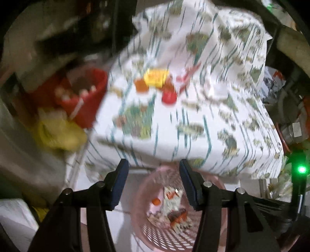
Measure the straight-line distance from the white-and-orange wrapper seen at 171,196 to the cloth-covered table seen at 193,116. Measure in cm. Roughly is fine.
33 centimetres
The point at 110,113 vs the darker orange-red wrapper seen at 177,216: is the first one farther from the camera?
no
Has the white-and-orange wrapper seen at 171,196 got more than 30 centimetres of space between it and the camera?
yes
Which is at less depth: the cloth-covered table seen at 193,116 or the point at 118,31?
the cloth-covered table seen at 193,116
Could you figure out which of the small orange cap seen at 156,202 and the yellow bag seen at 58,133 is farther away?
the small orange cap
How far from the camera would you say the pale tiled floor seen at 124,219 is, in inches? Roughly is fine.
14 inches
